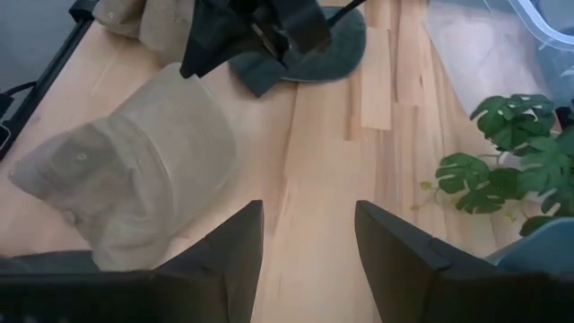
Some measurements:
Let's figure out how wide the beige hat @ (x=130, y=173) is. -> 178 millimeters
